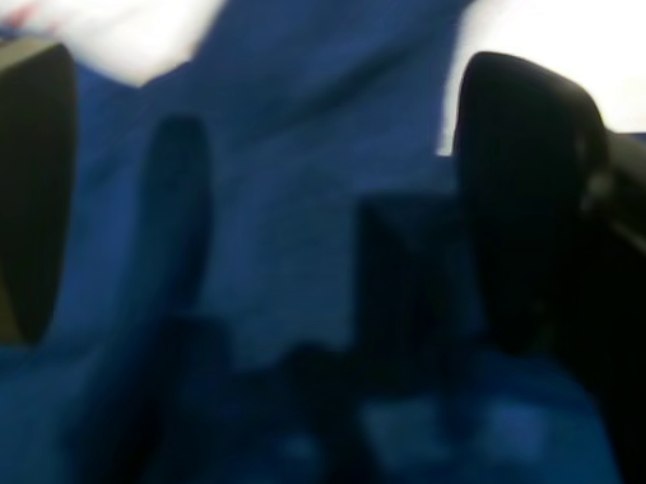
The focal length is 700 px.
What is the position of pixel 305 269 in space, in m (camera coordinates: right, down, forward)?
(-0.004, 0.005, 0.147)

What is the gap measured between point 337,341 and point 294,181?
0.112 ft

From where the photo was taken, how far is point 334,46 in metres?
0.170

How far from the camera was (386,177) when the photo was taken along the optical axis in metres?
0.143

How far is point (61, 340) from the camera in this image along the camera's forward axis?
0.585 ft

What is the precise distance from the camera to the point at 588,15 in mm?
159

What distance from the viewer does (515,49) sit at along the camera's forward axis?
0.162 metres

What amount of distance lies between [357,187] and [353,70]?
4.0 centimetres

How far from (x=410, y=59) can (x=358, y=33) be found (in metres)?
0.014

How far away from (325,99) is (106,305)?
2.80 inches

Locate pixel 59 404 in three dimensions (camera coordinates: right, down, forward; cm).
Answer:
(-7.1, 4.3, 18.6)

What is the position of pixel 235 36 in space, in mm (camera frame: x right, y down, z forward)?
(-23, -54, 177)

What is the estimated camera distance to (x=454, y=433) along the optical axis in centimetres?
14.8

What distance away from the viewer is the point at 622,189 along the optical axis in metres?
0.076

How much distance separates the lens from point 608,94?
160mm

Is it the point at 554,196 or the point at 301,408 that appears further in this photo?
the point at 301,408

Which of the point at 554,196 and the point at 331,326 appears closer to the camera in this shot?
the point at 554,196

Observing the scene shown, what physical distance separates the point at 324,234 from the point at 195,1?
0.078 metres

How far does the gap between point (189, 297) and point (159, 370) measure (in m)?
0.018

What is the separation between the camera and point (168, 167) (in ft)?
0.540
